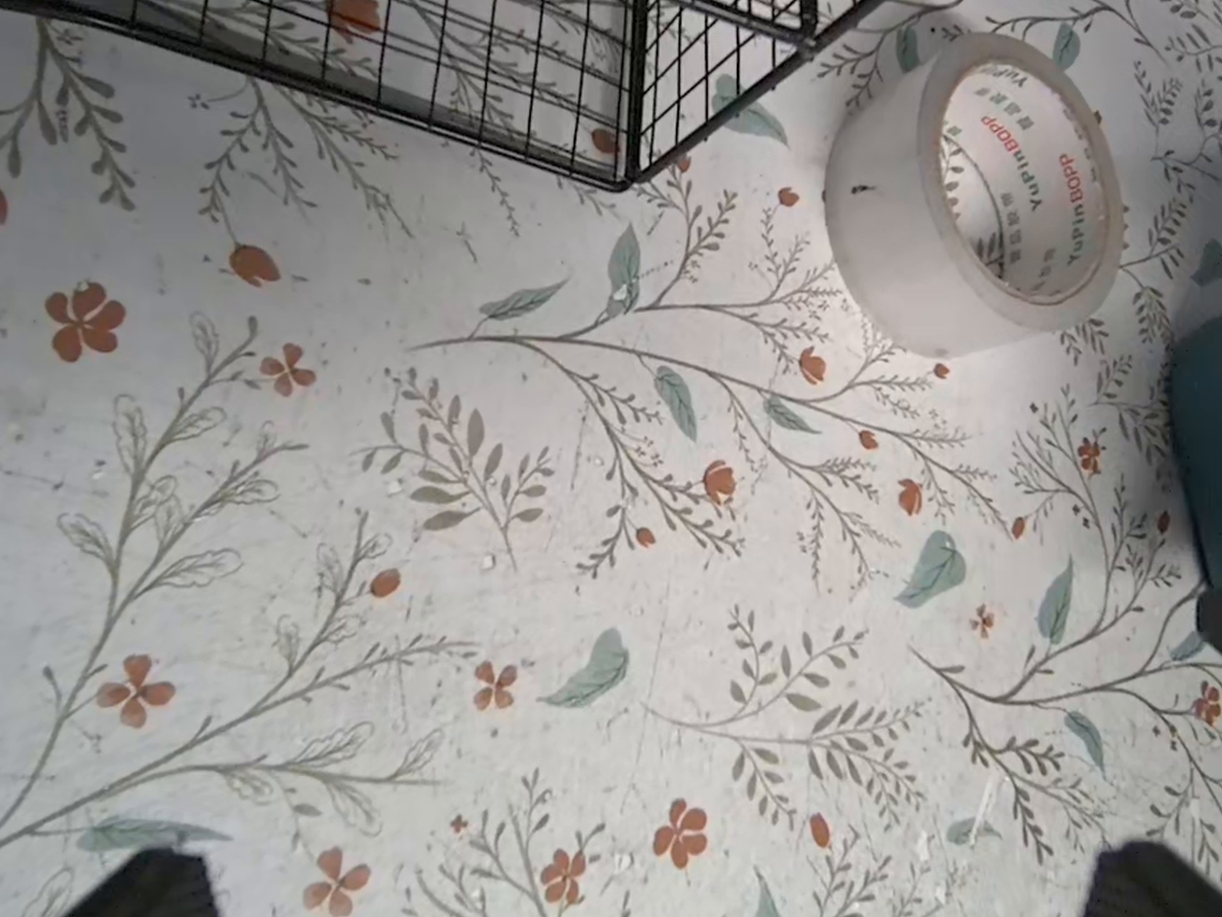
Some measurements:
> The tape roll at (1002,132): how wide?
0.106 meters
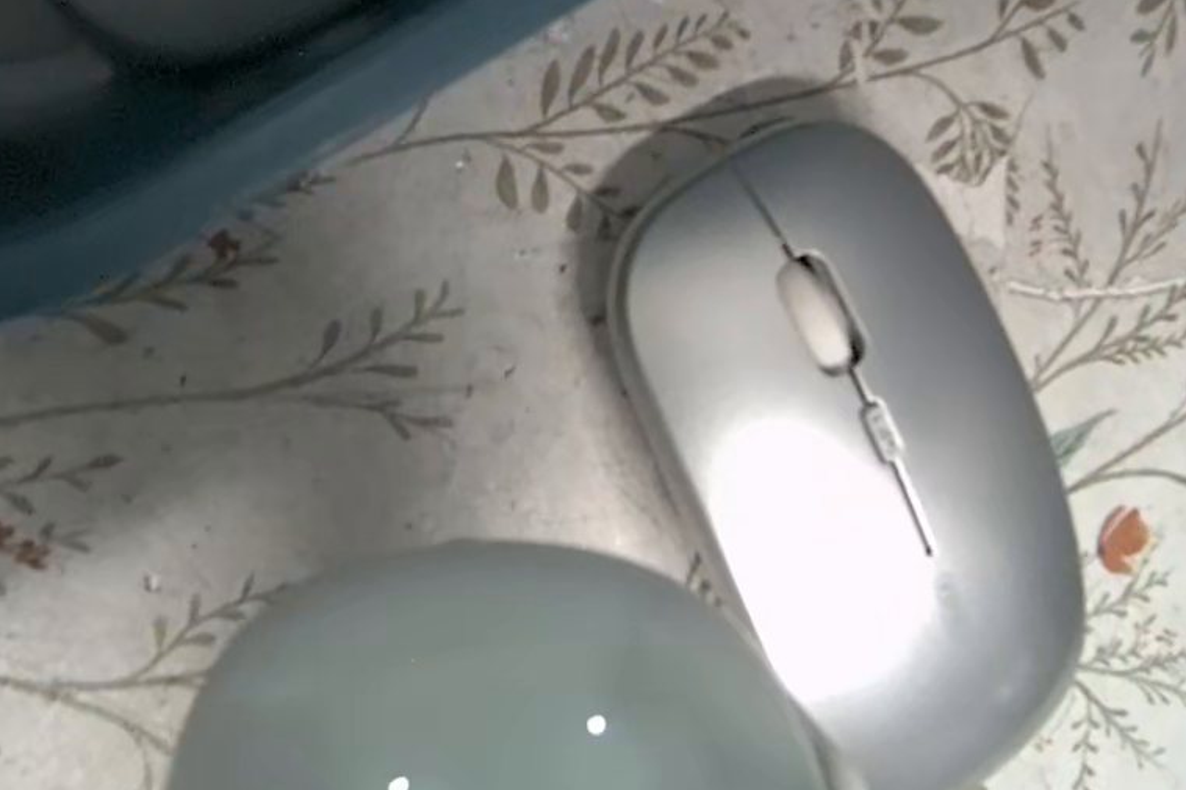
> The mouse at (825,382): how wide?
0.056 meters
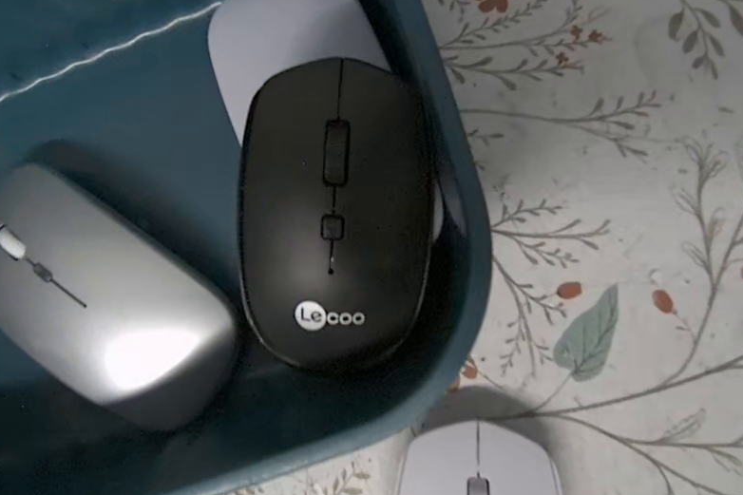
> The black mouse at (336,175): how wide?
0.055 meters
